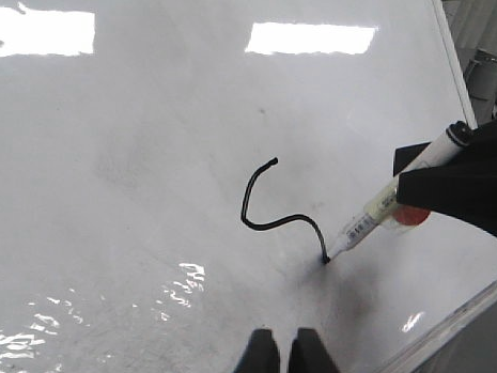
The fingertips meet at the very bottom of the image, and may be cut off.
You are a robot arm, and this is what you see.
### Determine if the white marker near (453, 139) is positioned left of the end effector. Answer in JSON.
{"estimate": false}

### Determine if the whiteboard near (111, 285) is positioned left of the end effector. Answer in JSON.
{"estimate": true}

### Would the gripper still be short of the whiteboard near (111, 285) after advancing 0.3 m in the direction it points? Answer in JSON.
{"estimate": false}

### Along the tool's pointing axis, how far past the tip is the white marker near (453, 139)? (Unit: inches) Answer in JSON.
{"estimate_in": 8.1}

